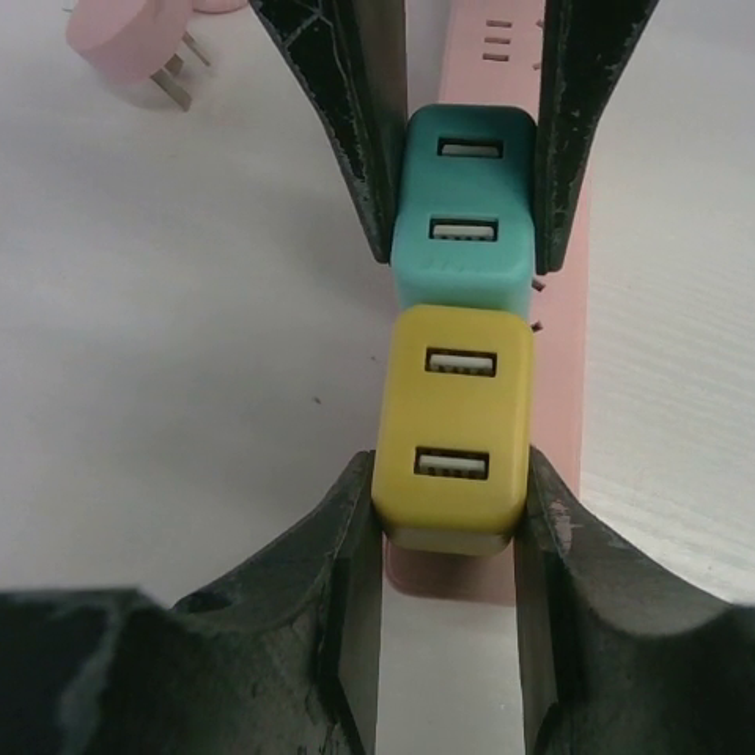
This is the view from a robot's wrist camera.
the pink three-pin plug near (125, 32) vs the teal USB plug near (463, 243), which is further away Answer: It would be the pink three-pin plug.
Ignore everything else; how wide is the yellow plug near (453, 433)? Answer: Somewhere near 2.4 centimetres.
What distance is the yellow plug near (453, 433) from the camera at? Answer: It's roughly 11.3 centimetres from the lens.
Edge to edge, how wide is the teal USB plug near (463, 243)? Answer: Looks like 2.3 centimetres.
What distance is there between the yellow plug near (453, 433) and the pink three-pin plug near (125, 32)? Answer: About 17.3 centimetres.
